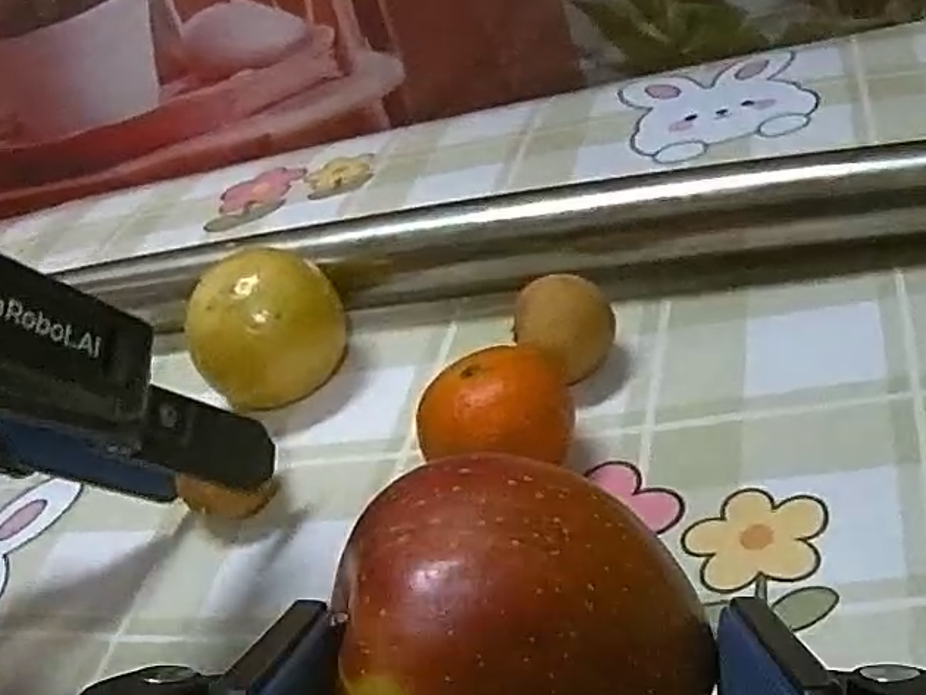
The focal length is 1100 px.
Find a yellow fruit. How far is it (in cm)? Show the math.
Location: (265, 316)
Edge pixels: (217, 263), (313, 391)
Size in the image = √((313 - 217)² + (391 - 263)²) = 160 px
True size ≈ 4.9 cm
Depth = focal length × true size / size in the image = 1100 × 4.9 / 160 = 33.7 cm
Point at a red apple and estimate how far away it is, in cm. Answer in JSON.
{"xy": [525, 675], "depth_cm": 11.6}
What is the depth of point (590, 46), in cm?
67.1
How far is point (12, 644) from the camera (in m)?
0.277
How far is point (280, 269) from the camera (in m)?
0.320
